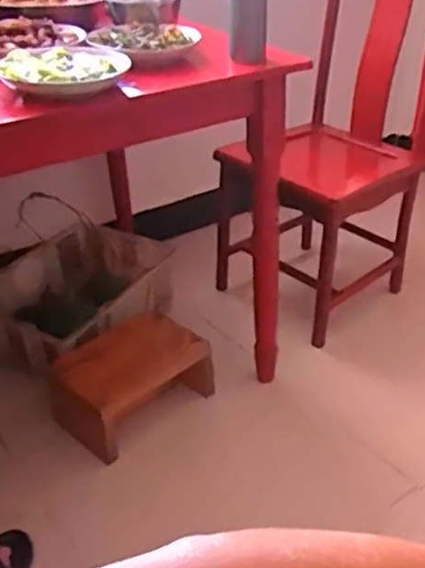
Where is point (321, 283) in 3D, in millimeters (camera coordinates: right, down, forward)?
(270, -3, 1586)

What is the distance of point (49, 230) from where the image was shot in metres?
1.716

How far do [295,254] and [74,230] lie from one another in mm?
684

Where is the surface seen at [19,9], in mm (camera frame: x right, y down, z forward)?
(-324, -468, 1158)

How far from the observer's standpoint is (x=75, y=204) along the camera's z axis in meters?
1.649

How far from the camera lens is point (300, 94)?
1.879 m

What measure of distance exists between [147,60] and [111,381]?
0.631m

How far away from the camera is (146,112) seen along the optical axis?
1.010 metres

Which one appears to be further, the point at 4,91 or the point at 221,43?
the point at 221,43

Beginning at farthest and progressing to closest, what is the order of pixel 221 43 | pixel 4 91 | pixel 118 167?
pixel 118 167
pixel 221 43
pixel 4 91

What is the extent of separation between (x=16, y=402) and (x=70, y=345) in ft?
0.647

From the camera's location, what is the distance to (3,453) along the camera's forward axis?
1.449 meters

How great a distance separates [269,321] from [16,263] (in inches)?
27.31

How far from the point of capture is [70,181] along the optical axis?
61.47 inches

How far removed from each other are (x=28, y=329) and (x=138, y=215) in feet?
1.913

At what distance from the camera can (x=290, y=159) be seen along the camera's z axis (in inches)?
75.19

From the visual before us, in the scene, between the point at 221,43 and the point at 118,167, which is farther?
the point at 118,167

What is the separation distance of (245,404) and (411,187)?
2.397 feet

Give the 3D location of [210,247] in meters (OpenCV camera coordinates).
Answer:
(-0.002, -0.102, 1.828)

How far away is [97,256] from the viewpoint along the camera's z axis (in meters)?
1.779

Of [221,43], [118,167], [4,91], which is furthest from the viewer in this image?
[118,167]

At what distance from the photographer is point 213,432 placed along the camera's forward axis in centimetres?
144.3
